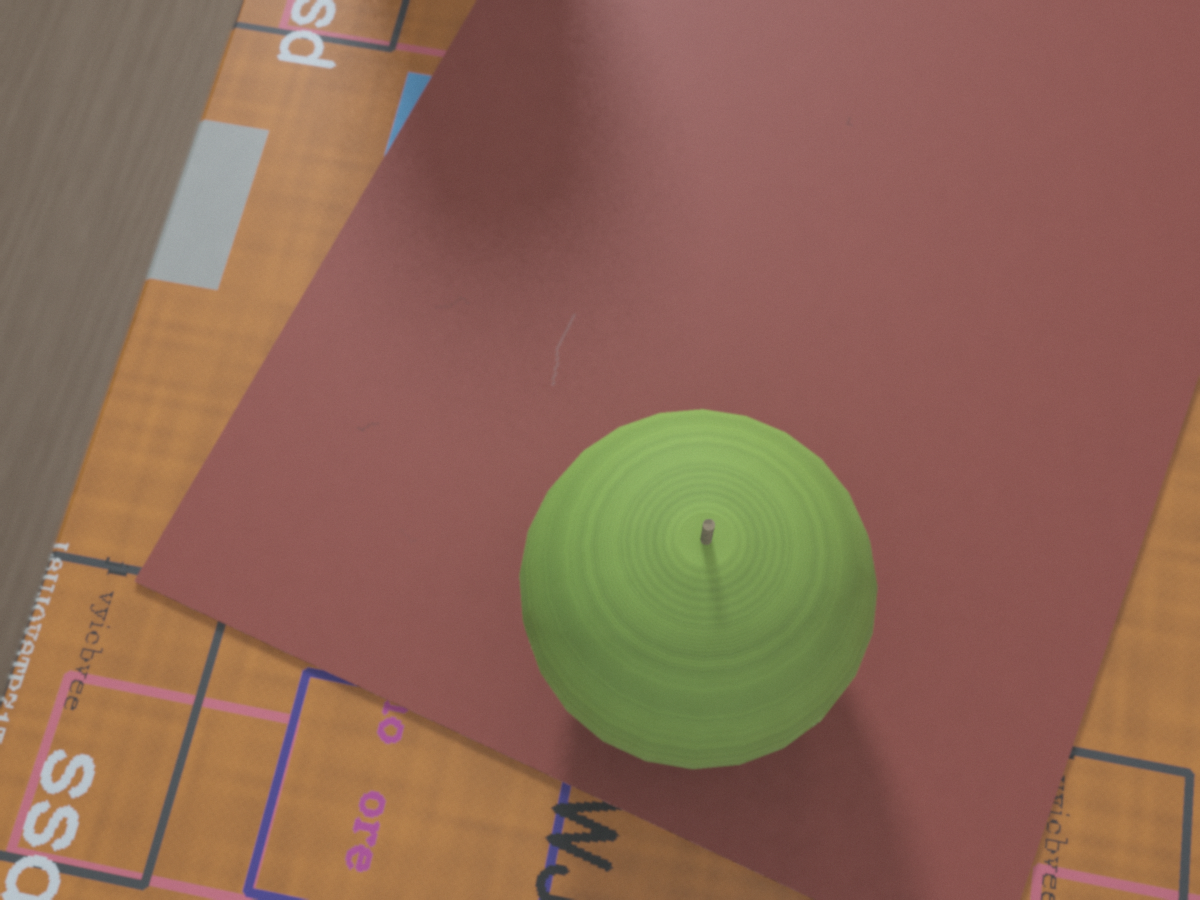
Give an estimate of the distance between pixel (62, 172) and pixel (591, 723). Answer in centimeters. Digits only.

136.3

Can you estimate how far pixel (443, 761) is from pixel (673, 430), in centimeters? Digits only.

10.8

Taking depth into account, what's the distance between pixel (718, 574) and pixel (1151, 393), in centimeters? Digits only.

16.3

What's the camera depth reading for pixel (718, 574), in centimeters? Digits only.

29.5

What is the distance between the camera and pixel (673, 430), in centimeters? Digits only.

31.6

